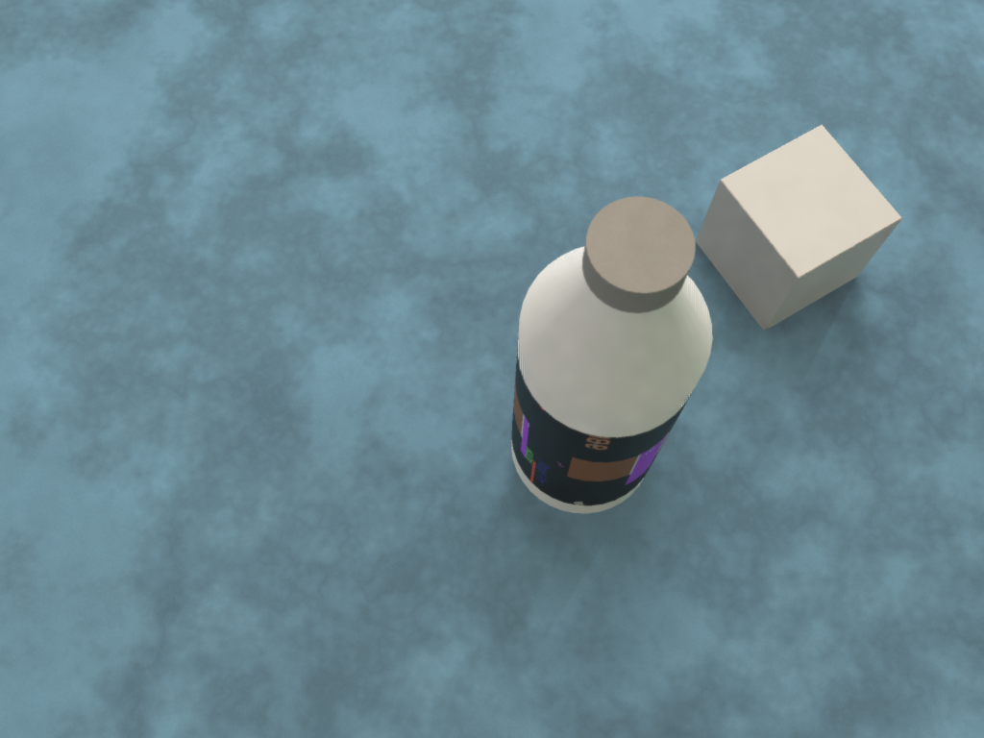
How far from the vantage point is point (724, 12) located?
0.534 meters

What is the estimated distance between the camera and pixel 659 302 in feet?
0.888

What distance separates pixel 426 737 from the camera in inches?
15.71

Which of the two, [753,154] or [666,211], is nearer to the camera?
[666,211]

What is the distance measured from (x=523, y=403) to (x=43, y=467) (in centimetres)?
23.2

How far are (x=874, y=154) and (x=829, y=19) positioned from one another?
0.087 meters

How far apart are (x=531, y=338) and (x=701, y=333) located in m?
0.054

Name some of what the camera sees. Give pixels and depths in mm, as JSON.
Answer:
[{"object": "bottle", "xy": [607, 356], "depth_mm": 293}]

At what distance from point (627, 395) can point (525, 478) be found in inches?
5.29

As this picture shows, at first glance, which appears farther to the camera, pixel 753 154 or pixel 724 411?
pixel 753 154

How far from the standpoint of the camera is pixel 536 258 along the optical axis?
0.479 meters

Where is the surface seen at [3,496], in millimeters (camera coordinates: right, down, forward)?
(-218, 57, 435)

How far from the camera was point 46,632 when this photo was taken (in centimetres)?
41.4

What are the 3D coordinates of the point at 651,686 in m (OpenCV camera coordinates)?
(0.067, 0.132, 0.406)

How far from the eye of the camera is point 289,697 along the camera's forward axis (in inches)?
15.93

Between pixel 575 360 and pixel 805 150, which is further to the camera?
pixel 805 150

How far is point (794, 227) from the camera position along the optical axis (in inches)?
16.59

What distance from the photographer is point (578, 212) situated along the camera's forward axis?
0.488 m
